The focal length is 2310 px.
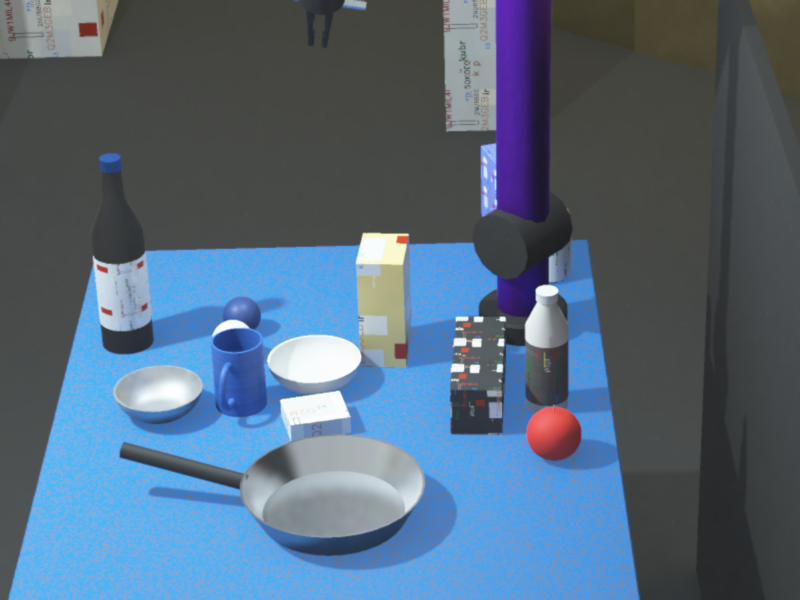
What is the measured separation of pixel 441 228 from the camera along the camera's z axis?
5.135m

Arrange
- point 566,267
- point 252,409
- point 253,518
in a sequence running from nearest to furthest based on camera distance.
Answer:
point 253,518 → point 252,409 → point 566,267

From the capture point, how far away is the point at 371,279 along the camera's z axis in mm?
3265

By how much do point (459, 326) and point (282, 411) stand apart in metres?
0.285

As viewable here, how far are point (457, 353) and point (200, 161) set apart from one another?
235.7 cm

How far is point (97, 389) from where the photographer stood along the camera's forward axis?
330.3 cm

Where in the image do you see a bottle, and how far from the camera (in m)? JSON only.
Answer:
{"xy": [120, 267], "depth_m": 3.318}

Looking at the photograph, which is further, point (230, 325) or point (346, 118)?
point (346, 118)

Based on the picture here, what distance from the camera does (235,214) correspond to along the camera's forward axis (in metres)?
5.225

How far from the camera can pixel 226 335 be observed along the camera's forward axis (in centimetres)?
323.7

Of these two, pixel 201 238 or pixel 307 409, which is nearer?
pixel 307 409

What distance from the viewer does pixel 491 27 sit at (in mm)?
5441

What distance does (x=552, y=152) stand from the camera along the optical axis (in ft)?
17.912

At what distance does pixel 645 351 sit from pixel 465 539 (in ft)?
5.732

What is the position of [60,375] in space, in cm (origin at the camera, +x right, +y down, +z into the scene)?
(-67.9, 15.1, 462.4)

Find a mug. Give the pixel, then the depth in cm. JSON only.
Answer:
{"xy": [239, 372], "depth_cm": 319.1}

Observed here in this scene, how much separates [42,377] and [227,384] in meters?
1.494

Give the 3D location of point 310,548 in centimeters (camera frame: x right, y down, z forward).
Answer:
(-11.3, 31.4, 291.7)

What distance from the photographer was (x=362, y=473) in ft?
10.120
